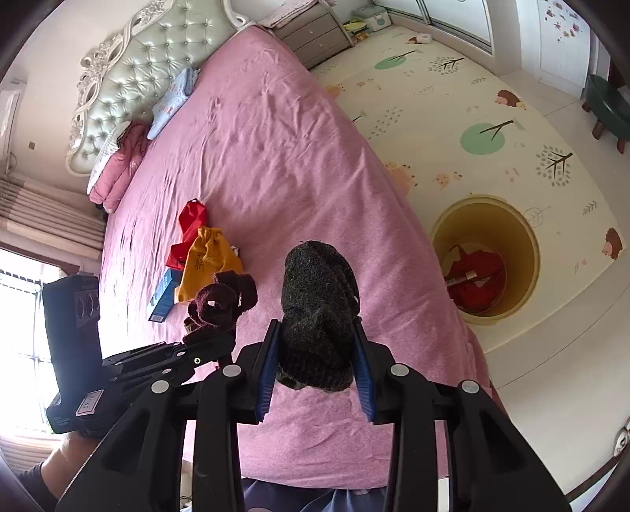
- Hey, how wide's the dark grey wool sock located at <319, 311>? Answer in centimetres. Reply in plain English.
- The estimated width of the dark grey wool sock located at <319, 311> is 3.5 cm.
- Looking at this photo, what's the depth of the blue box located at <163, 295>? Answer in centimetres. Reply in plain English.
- The blue box located at <163, 295> sits 49.1 cm from the camera.
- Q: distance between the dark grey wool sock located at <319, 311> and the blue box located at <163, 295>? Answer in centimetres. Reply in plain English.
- The estimated distance from the blue box located at <163, 295> to the dark grey wool sock located at <319, 311> is 52.9 cm.
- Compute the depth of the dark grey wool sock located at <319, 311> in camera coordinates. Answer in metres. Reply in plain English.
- In this image, the depth of the dark grey wool sock located at <319, 311> is roughly 0.104 m.
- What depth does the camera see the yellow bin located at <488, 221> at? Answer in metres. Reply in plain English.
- Along the camera's viewing axis, the yellow bin located at <488, 221> is 0.513 m out.
